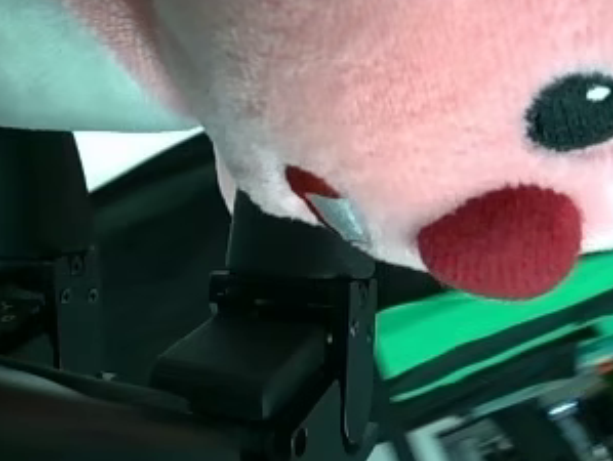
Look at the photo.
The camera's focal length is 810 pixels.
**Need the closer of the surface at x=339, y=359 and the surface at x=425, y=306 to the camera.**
surface at x=339, y=359

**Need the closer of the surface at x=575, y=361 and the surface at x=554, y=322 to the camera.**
surface at x=554, y=322

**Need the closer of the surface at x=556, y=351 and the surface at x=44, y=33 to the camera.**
surface at x=44, y=33

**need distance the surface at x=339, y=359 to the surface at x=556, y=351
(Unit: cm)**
121.3

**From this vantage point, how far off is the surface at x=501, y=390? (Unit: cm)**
132.7

